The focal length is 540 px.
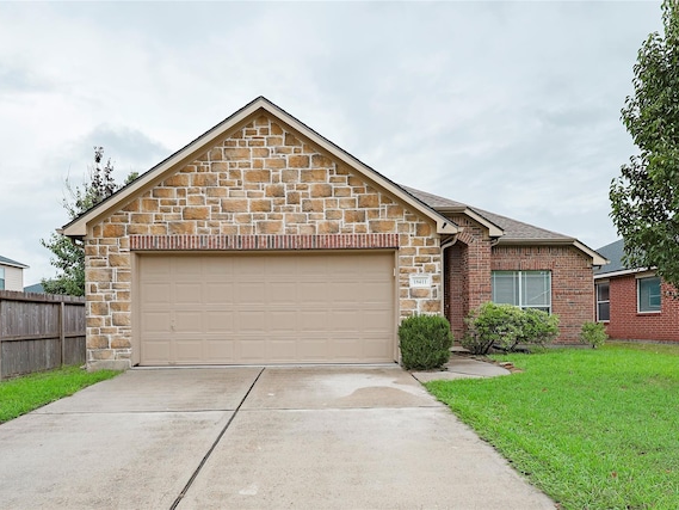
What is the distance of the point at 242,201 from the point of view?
37.0 feet

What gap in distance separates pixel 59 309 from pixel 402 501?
446 inches

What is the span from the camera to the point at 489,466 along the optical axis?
4.86 meters

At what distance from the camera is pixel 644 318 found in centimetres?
2024

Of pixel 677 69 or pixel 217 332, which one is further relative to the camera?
pixel 217 332

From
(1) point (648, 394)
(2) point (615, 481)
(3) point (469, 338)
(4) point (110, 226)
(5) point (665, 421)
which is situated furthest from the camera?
(3) point (469, 338)

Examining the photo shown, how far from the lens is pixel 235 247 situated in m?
11.1

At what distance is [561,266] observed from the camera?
16165mm

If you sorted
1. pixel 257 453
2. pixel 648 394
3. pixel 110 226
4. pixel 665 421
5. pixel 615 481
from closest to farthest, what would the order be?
1. pixel 615 481
2. pixel 257 453
3. pixel 665 421
4. pixel 648 394
5. pixel 110 226

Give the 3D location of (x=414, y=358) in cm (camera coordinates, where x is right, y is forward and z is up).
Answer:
(145, 1052, -201)

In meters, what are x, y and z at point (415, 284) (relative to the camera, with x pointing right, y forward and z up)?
(1.58, 11.25, -0.62)

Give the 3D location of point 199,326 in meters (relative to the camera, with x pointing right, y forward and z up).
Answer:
(-2.93, 11.44, -1.50)

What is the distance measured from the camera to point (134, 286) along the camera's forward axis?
11.2m

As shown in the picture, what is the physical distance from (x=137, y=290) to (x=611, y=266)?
794 inches

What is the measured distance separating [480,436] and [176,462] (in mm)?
3107

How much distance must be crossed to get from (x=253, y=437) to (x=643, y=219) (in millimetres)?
7281

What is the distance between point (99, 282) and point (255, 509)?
27.4ft

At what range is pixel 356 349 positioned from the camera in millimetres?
11562

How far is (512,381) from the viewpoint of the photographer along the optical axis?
9.00m

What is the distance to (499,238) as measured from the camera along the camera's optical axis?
1553 centimetres

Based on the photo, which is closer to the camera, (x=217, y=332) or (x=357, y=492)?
(x=357, y=492)

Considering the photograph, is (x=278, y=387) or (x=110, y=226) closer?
(x=278, y=387)

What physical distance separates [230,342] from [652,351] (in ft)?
37.8
